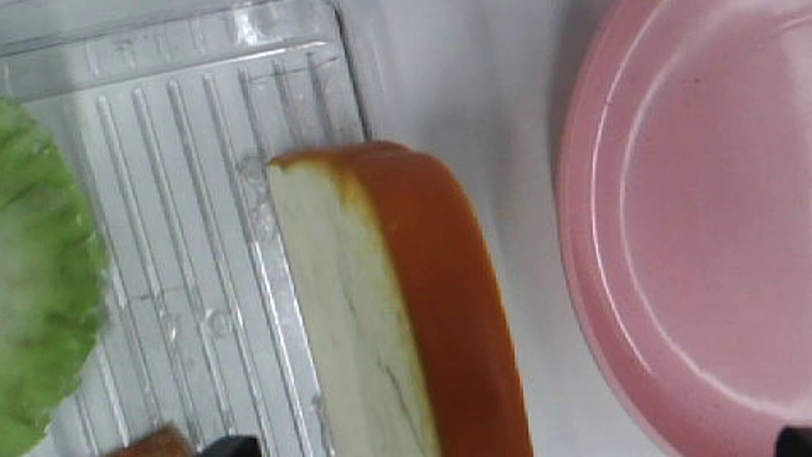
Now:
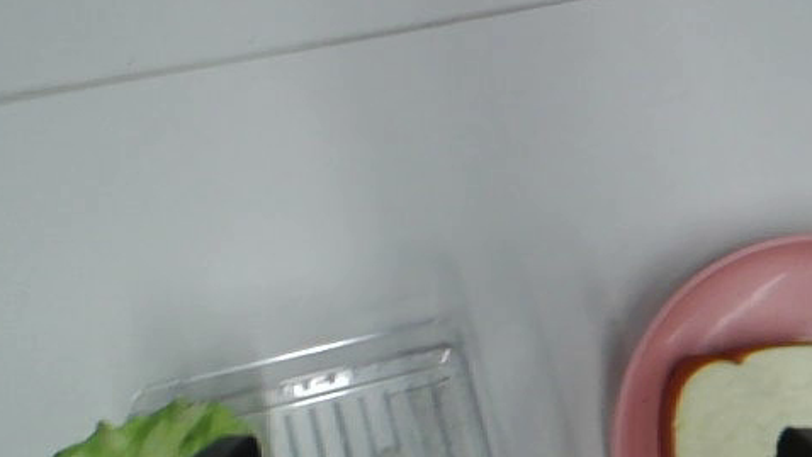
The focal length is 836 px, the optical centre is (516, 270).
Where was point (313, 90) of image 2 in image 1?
out of view
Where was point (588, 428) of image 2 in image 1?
[536, 139]
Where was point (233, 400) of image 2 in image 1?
[14, 73]
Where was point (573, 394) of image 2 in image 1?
[516, 90]
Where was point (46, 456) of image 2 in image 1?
out of view
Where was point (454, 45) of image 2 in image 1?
out of view
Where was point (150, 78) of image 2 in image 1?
out of view
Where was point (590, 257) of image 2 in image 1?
out of view
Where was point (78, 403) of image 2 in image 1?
out of view
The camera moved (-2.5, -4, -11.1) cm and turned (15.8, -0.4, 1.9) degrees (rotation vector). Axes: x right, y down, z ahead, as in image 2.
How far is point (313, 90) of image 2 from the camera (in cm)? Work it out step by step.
In image 1: out of view, so can't triangulate
Depth by eye: about 40.4 cm
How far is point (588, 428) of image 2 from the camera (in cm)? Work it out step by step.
In image 1: (536, 139)
Lens distortion: small
With the camera's turn undone = (536, 139) rotated by (-15.8, 0.4, -1.9) degrees = (541, 370)
Shift in y = 370 - 428 = -58 px
Pixels from centre = 370 - 270 = 100 px
Depth = (focal length * move down - pixels from centre * move ahead) / shift = (836 * (-4) - 100 * (-11.1)) / (-58) = (-3344 - (-1110)) / (-58) = -2234 / (-58) = 38.5 cm
